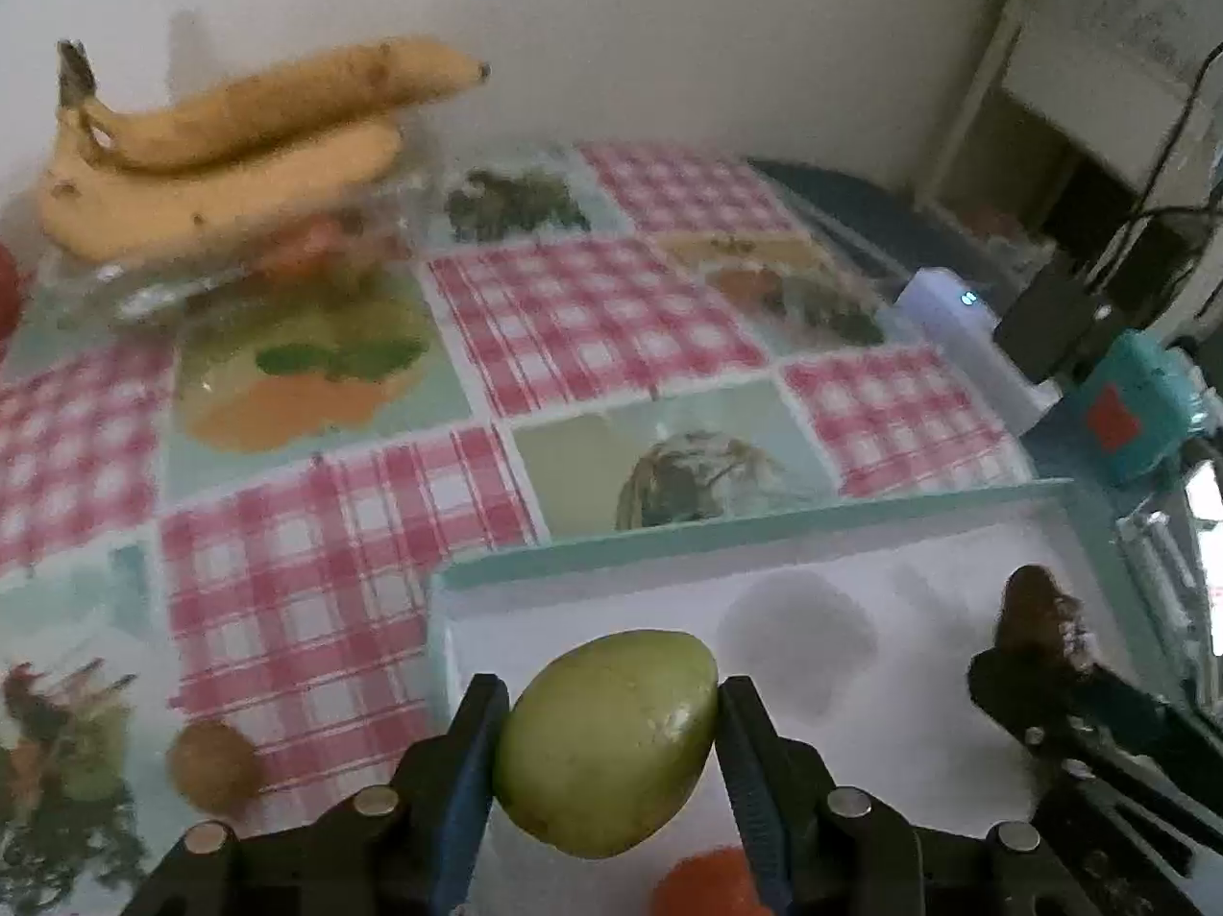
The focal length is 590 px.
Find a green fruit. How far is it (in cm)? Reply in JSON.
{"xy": [606, 736], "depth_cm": 9.5}
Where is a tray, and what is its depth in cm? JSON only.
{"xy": [858, 611], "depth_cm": 19.6}
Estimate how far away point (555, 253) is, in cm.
27.6
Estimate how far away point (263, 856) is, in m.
0.062
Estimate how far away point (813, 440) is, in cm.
23.0
